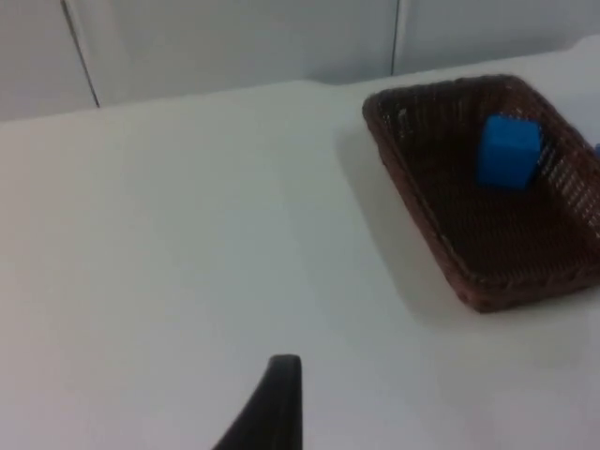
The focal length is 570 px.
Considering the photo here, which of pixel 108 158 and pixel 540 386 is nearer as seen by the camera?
pixel 540 386

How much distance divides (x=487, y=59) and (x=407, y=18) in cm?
15.6

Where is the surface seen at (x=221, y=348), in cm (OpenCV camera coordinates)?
(-6.8, 9.4, 47.8)

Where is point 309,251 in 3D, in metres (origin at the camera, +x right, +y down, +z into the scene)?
(0.006, 0.016, 0.553)

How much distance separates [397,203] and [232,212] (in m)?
0.171

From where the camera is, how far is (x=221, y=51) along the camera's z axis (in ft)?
2.377

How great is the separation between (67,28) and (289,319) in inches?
16.99

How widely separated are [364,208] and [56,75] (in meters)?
0.408

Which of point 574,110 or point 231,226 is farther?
point 574,110

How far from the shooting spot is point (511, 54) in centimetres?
84.3

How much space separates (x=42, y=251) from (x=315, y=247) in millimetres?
265

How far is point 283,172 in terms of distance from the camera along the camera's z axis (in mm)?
642

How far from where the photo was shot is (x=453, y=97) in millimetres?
636

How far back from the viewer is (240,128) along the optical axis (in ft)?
2.307

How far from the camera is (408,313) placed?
0.499 m

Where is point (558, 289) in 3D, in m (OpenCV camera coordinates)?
(0.194, 0.041, 0.442)

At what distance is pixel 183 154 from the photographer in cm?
66.9

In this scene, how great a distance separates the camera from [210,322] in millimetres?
498

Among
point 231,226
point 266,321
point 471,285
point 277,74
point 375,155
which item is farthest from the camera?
point 277,74

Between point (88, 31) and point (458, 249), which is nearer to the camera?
point (458, 249)

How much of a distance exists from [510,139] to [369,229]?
0.160m

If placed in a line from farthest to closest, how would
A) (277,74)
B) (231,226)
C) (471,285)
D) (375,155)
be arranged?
(277,74) → (375,155) → (231,226) → (471,285)

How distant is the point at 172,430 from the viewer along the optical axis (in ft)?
1.405
